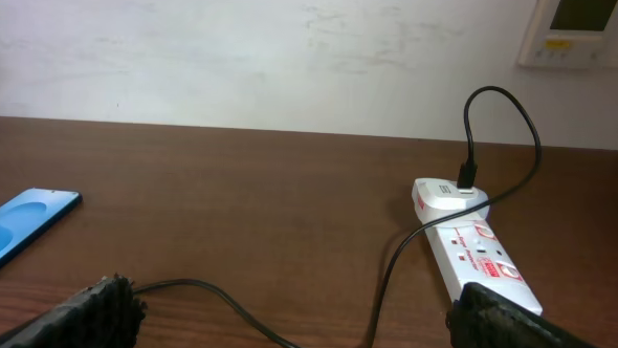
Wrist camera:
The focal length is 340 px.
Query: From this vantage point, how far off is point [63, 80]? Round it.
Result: It's about 59 centimetres away.
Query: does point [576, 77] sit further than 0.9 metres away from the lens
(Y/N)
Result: N
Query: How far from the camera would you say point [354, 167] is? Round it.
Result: It's 52 centimetres away.
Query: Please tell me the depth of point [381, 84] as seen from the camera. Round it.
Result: I'd say 58 centimetres.
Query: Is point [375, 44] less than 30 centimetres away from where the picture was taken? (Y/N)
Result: N
